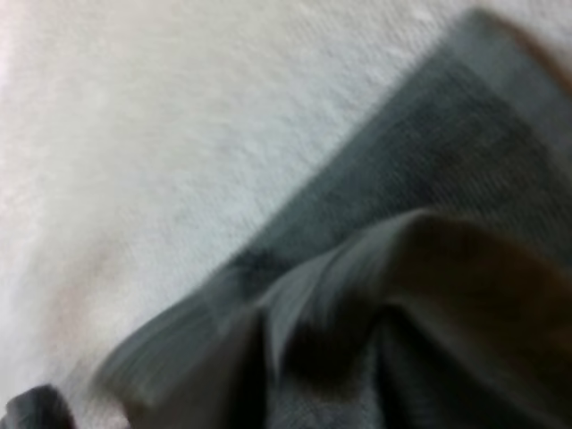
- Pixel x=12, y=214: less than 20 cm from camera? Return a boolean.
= false
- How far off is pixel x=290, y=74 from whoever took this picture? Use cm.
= 20.3
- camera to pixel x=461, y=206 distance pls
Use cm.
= 11.8
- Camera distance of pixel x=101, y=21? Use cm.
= 29.6
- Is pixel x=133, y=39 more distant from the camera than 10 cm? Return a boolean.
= true
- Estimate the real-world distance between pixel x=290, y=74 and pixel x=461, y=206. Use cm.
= 10.7
